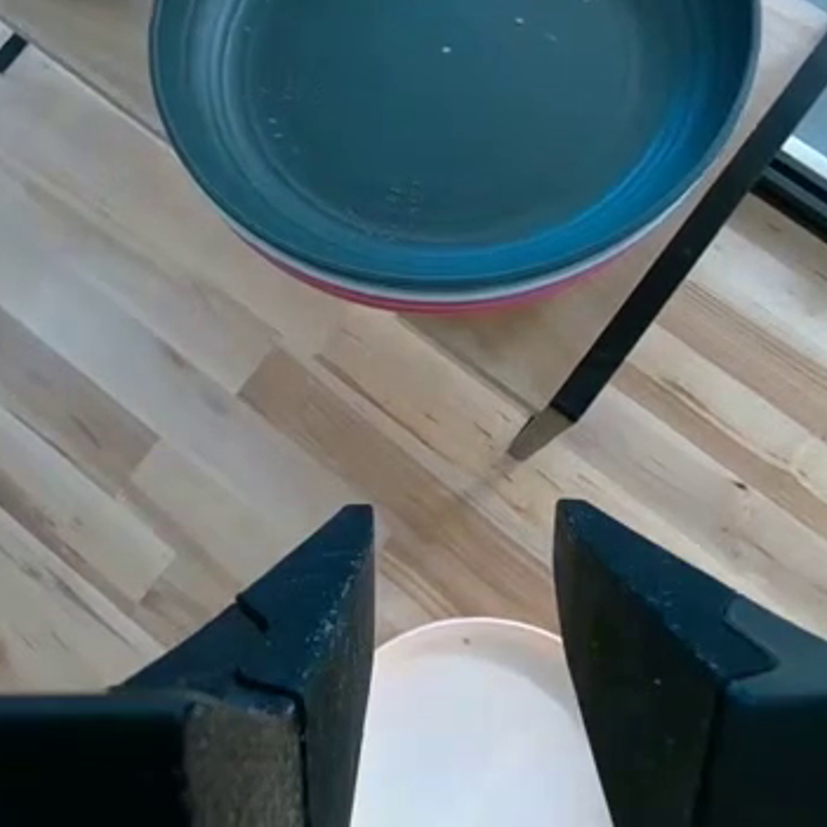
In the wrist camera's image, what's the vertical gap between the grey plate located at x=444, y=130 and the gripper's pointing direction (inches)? up 2.0 inches
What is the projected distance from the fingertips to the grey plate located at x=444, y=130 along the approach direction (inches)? 7.1 inches
